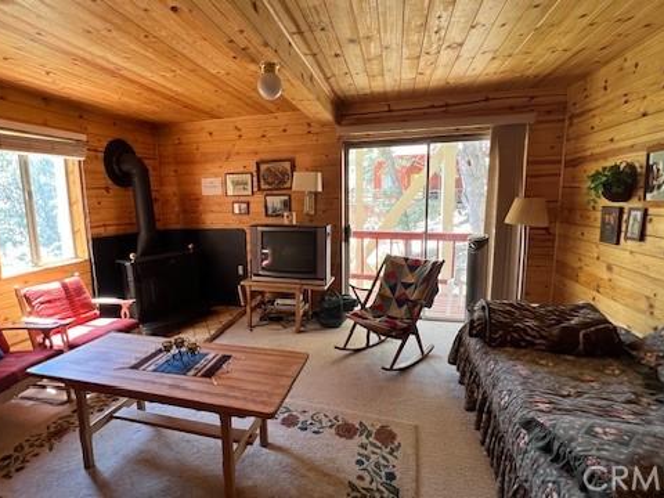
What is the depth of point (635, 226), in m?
2.38
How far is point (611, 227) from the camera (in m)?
2.65
